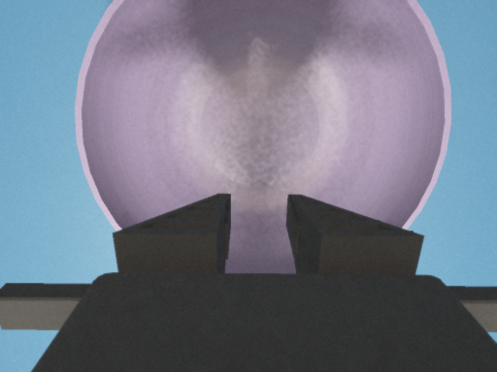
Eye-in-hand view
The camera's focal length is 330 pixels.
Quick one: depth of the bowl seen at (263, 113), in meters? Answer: 0.194 m.
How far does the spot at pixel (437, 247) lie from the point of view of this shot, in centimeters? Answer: 23.1 cm.
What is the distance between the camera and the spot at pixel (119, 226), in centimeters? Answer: 17.3 cm.
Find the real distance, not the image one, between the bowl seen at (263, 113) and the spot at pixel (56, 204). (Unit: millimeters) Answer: 147 mm.
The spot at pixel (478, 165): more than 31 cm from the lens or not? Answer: Nope.
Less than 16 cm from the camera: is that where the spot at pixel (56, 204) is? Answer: Nope.
